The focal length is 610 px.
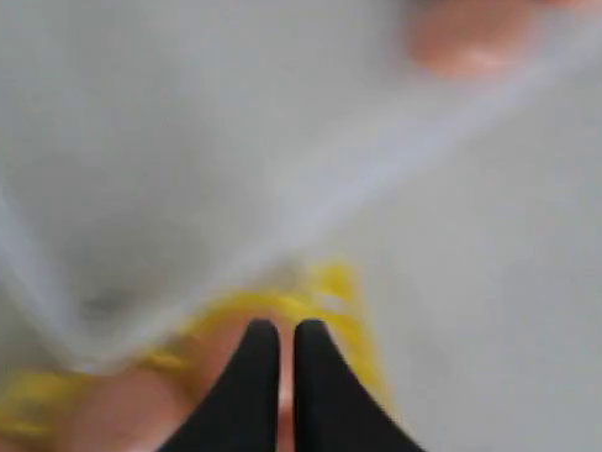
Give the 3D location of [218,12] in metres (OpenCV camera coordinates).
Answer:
(-0.037, -0.095, 0.269)

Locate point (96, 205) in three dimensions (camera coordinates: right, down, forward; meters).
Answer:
(-0.087, -0.009, 0.258)

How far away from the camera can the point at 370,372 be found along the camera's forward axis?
27.4cm

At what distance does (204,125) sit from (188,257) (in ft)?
0.19

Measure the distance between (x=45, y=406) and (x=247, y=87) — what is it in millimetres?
153

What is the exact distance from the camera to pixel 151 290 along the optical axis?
26.4 centimetres

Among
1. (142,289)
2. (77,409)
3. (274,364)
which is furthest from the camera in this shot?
(142,289)

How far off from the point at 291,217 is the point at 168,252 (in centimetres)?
5.8

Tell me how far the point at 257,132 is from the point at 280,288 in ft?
0.23

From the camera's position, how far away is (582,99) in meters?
0.32

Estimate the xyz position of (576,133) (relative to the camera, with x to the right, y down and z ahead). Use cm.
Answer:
(14.5, -4.9, 32.2)

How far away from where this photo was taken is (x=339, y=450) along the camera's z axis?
0.08 m

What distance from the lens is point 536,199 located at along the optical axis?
31.9cm

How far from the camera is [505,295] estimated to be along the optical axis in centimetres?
32.0

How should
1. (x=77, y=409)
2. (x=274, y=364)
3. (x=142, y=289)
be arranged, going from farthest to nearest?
(x=142, y=289), (x=77, y=409), (x=274, y=364)

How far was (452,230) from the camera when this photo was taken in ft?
1.01

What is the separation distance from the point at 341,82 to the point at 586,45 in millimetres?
137

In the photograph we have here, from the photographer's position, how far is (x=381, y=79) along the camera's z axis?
0.949ft

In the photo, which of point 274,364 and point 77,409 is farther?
point 77,409

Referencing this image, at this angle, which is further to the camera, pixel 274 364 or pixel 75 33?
pixel 75 33

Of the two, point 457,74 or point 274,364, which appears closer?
point 274,364

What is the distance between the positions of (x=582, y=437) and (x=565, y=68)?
0.20 m

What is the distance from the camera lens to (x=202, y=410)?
84 millimetres
